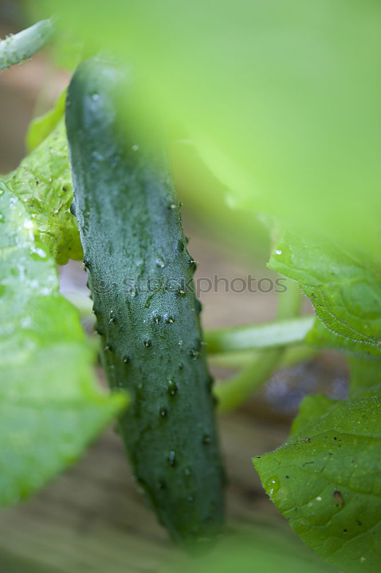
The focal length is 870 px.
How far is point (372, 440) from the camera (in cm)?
30.1
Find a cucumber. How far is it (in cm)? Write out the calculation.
Position in the image: (145, 309)
Endpoints: (93, 61), (193, 542)
Apparent span = sqrt((193 - 93)**2 + (542 - 61)**2) = 491 px
Physical span ~ 18.0 cm
Distance = focal length * physical span / apparent span = 870 * 18.0 / 491 = 31.9 cm
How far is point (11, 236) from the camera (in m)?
0.27
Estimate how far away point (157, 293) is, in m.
0.32
